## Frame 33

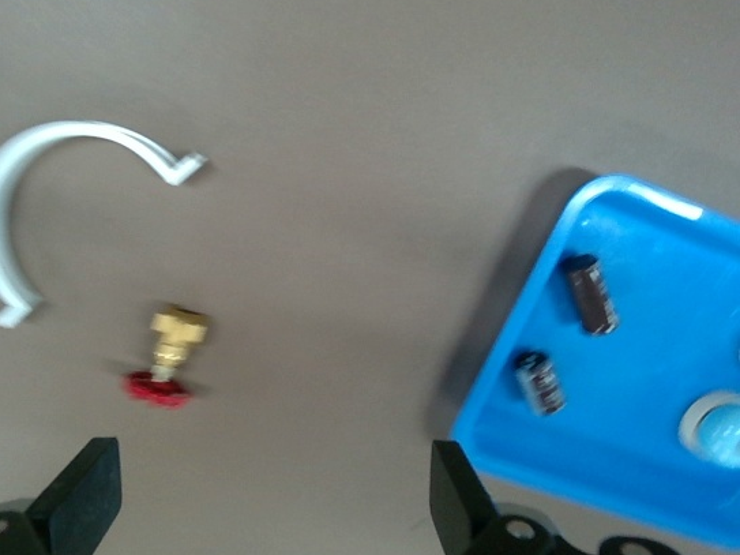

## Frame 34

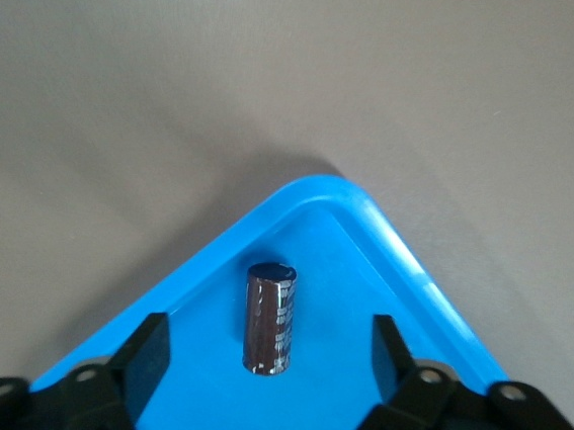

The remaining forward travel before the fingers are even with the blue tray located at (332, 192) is 0.05 meters.
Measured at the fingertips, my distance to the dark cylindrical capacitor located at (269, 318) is 0.06 meters.
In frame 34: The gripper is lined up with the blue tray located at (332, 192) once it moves 0.03 meters right and 0.06 meters up.
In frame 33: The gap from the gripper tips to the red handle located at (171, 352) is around 0.26 meters.
